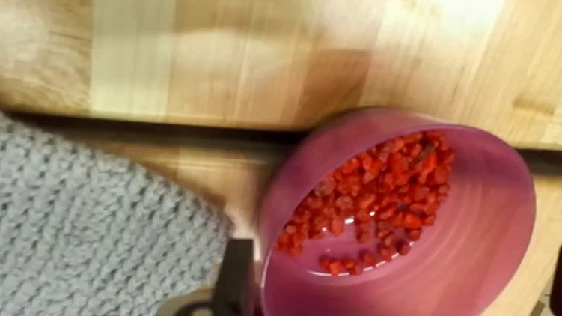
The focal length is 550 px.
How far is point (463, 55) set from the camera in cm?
23.4

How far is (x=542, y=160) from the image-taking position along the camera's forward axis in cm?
28.8

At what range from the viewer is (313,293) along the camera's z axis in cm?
26.3

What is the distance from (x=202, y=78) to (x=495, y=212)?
0.477 ft

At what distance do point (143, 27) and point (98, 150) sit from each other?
0.05m

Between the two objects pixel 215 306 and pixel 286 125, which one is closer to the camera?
pixel 215 306

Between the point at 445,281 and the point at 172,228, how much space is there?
139 mm

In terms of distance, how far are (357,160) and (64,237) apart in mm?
115

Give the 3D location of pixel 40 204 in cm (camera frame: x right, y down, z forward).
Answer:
(-8.5, 1.7, 19.7)

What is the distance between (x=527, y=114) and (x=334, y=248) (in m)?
0.11

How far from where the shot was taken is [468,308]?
26.0 cm

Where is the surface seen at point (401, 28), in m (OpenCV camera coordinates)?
(0.048, -0.051, 0.220)

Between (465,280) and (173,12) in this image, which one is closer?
(173,12)

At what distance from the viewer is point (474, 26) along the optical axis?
0.23 m

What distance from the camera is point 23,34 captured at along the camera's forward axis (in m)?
0.19

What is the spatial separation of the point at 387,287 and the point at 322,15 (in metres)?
0.14

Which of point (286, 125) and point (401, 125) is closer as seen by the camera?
point (401, 125)

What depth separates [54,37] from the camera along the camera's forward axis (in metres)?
0.19

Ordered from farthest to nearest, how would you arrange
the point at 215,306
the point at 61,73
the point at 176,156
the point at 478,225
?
the point at 478,225, the point at 176,156, the point at 61,73, the point at 215,306

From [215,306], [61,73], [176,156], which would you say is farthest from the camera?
[176,156]

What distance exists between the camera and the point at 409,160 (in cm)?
23.4

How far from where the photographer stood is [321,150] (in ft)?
0.69

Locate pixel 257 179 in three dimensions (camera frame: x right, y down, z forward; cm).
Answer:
(-1.0, 0.9, 23.3)
